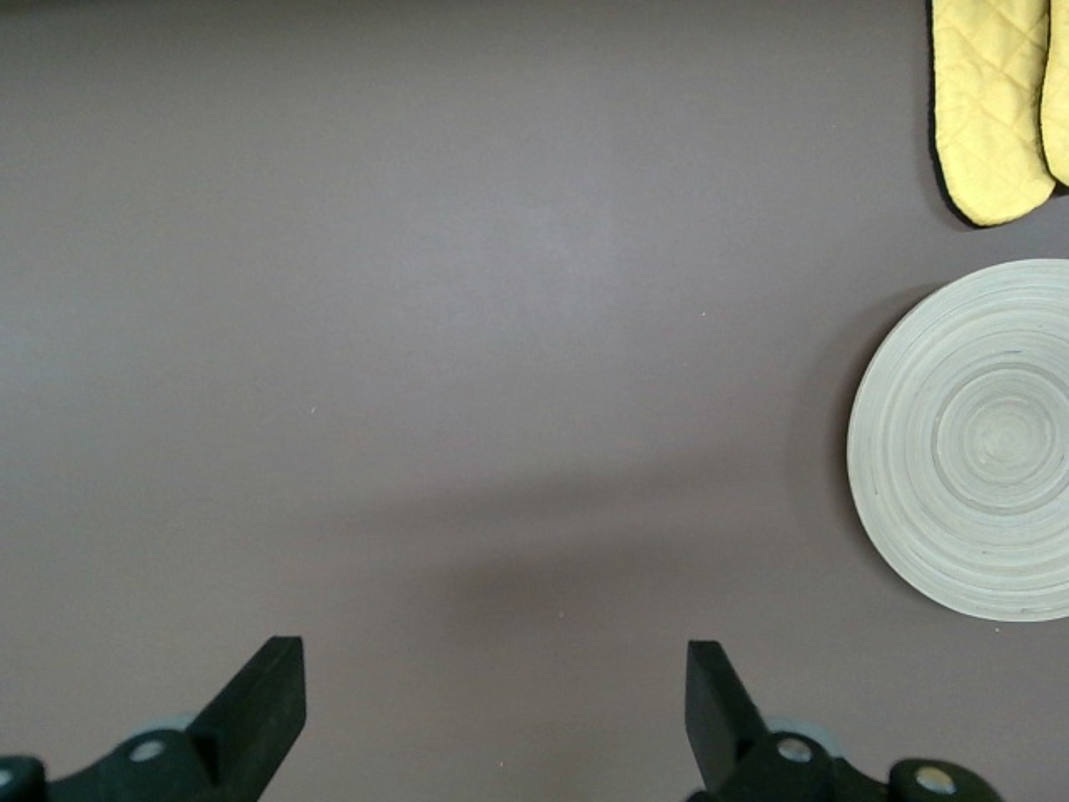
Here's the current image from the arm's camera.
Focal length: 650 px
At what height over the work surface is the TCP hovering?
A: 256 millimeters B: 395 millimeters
B
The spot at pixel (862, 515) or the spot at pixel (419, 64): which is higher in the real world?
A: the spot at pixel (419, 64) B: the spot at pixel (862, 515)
B
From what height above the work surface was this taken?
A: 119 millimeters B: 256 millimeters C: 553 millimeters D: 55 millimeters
C
